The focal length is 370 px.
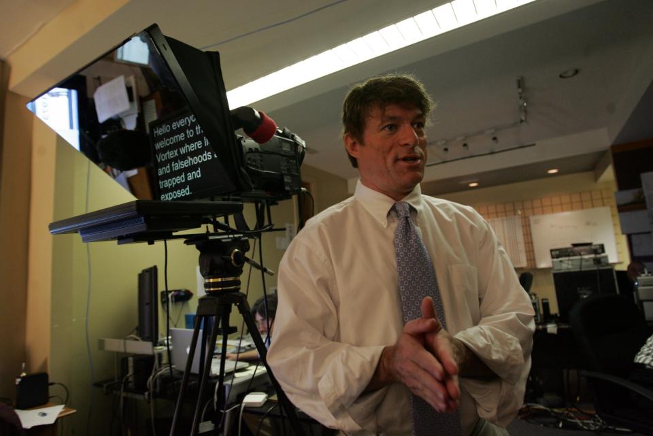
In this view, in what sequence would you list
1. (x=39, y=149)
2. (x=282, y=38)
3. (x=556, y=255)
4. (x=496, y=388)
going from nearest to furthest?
(x=496, y=388) → (x=282, y=38) → (x=39, y=149) → (x=556, y=255)

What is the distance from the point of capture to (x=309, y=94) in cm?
285

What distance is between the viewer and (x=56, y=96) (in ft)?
6.10

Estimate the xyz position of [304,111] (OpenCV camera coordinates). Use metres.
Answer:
(-0.22, -1.03, 3.62)

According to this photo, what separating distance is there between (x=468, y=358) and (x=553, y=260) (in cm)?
396

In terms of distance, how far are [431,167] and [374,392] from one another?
17.3 ft

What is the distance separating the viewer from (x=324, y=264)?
101cm

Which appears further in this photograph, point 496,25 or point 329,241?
point 496,25

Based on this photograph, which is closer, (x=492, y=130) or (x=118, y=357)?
(x=118, y=357)

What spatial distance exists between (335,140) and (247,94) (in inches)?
68.1

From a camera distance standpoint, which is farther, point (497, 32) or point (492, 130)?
point (492, 130)

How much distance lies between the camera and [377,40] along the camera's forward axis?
7.41ft

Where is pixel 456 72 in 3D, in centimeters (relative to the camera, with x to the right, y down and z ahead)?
(106, -119, 305)

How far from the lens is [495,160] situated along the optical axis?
5.40 meters

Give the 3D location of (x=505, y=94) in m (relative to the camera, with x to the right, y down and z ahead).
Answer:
(1.72, -1.19, 3.58)

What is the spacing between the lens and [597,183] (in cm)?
604

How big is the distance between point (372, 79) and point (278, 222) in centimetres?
365

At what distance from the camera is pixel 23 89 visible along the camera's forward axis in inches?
99.6

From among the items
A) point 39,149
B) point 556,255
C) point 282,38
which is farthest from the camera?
point 556,255

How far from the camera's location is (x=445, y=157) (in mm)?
5457

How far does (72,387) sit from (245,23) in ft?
8.07

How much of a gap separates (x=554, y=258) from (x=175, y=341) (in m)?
3.93

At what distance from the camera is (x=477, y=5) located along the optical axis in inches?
79.0
